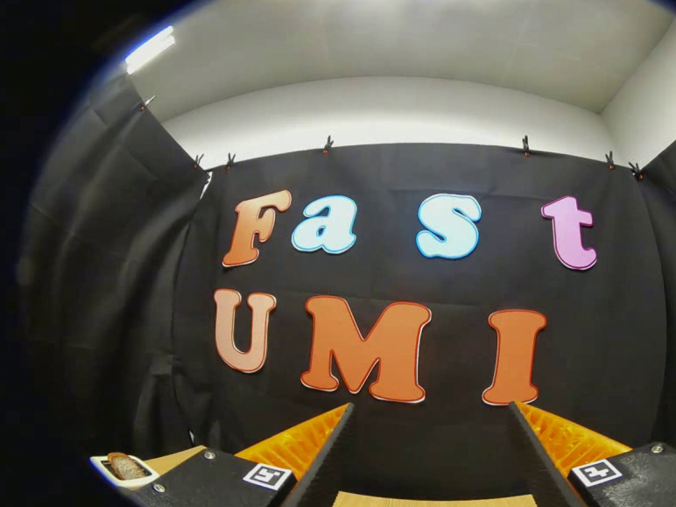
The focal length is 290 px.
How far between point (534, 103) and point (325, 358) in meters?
3.190

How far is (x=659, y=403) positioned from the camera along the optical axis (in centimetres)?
32.4

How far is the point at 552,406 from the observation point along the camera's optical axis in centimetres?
49.9

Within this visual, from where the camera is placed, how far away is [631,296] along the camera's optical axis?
0.555 m

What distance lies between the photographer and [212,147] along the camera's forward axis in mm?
2398

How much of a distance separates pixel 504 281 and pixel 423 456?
63.8 centimetres

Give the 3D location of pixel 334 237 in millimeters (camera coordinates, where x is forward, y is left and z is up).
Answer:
(1000, 16, 62)

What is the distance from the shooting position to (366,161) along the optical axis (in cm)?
116.4

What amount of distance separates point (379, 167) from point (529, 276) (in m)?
0.743

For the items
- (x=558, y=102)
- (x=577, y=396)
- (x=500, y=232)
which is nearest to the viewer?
(x=577, y=396)

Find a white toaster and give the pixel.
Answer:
(104,470)

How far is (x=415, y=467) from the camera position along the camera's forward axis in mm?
562

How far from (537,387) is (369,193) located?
93.1 cm

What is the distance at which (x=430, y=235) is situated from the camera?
34.32 inches

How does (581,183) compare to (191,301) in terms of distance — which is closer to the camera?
(581,183)

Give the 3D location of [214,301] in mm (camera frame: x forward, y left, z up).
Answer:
(1110, 530, -201)

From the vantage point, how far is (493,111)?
206.5cm

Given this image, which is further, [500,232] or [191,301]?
[191,301]
